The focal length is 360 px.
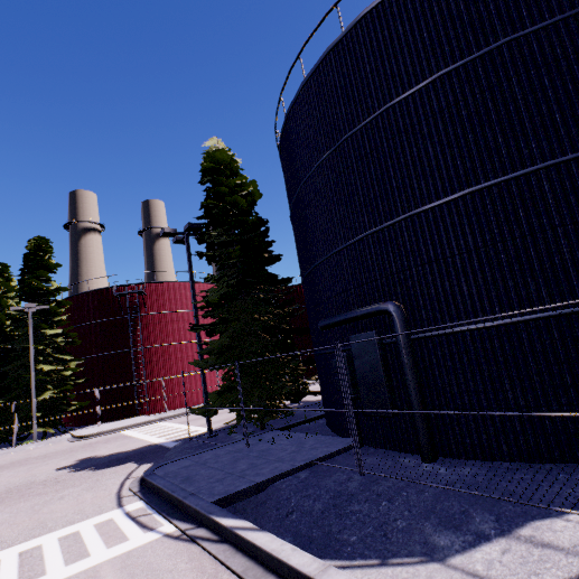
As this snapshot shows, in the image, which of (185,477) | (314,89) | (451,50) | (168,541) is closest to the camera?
(168,541)

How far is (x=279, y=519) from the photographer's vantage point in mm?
7354

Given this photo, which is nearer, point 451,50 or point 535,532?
point 535,532

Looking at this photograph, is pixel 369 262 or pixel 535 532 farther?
pixel 369 262

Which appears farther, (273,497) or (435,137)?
(435,137)

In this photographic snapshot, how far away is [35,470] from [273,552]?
1627 cm

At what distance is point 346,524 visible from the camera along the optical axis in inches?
267

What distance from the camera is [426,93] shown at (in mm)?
9049

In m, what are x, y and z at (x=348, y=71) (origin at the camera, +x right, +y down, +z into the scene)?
(1.80, -6.53, 10.77)

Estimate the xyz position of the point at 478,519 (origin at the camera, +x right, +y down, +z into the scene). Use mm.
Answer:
(3055, 3694, 5637)

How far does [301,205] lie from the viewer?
13664 mm

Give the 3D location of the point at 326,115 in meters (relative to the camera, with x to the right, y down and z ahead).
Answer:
(1.22, -5.60, 11.62)

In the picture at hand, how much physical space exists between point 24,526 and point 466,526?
10517mm

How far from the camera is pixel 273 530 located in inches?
279

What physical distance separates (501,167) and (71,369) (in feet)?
108

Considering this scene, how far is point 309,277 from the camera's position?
541 inches

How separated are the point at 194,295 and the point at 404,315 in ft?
38.0

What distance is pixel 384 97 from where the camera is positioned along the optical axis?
9810 mm

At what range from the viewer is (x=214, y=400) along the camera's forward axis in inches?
625

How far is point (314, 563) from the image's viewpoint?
191 inches

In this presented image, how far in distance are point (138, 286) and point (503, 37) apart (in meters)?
33.2

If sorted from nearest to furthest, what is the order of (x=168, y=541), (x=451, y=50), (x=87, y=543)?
(x=168, y=541) < (x=87, y=543) < (x=451, y=50)

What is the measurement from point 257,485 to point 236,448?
426cm
